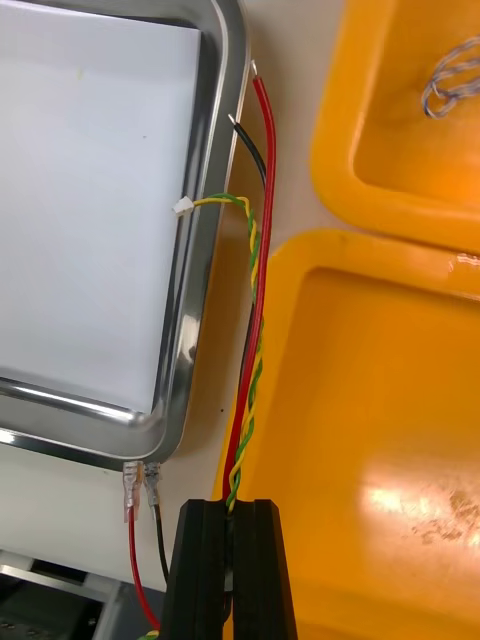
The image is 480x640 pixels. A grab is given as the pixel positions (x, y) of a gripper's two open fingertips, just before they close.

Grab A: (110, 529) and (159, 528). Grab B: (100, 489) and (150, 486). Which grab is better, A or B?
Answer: A

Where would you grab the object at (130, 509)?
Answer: [[117, 526], [153, 527]]

